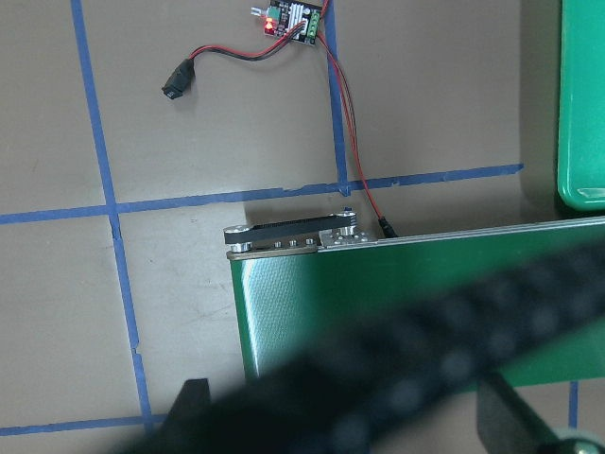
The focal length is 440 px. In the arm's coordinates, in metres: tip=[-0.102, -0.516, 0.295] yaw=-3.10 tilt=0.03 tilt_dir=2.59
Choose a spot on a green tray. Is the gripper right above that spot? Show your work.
Green tray: pixel (580, 179)
Spot straight below the gripper: (315, 260)
Gap right in the picture ≈ 0.275 m
Gap up in the picture ≈ 0.064 m
Picture right, in the arm's axes = (cos(yaw), sin(yaw)) = (cos(-3.10), sin(-3.10)) = (-0.999, -0.042)
Picture up, in the arm's axes = (-sin(yaw), cos(yaw)) = (0.042, -0.999)
Move = gap right × picture right + gap up × picture up = 0.275 × (-0.999, -0.042) + 0.064 × (0.042, -0.999) = (-0.272, -0.075) m
Target = tip + move = (-0.102, -0.516) + (-0.272, -0.075) = (-0.374, -0.591) m
Length of the move = √((-0.272)² + (-0.075)²) = 0.282 m
Lined up (within 0.02 m)? 0.282 ≥ 0.02, so no
